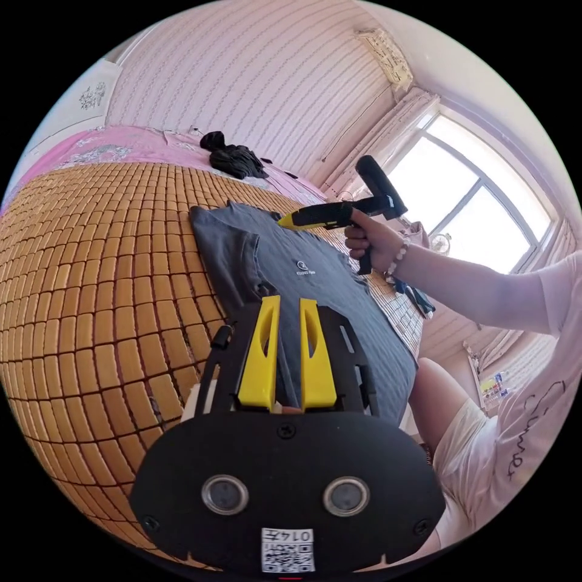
Order the point at (193, 220) and the point at (217, 175) by distance to the camera: which is closest? The point at (193, 220)
What distance separates the point at (183, 400) from the camera? Around 10.1 cm
What's the spatial distance between the point at (364, 239) and the point at (268, 144)? Around 164.9 cm
